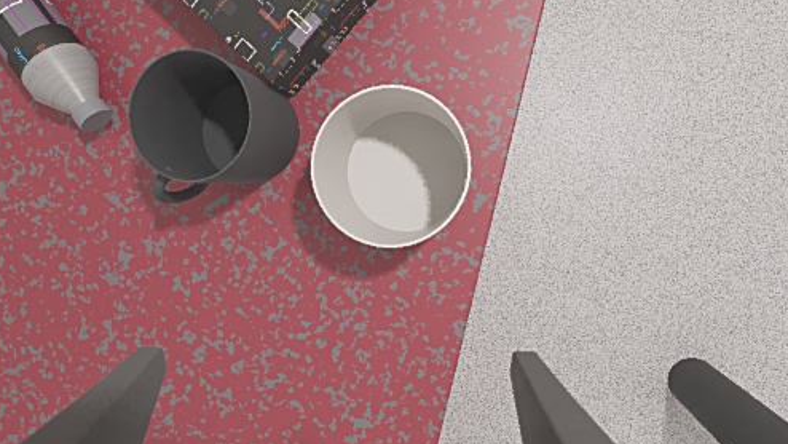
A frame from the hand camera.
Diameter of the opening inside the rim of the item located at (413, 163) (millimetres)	109
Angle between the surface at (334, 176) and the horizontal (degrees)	88
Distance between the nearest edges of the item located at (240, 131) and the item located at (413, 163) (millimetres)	42
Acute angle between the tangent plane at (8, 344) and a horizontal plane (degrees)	0
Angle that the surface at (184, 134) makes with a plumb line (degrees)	1
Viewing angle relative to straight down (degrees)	9
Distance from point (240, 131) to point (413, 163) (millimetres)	159
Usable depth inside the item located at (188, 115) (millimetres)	112
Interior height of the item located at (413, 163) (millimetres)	96
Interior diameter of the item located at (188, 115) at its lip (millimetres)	91
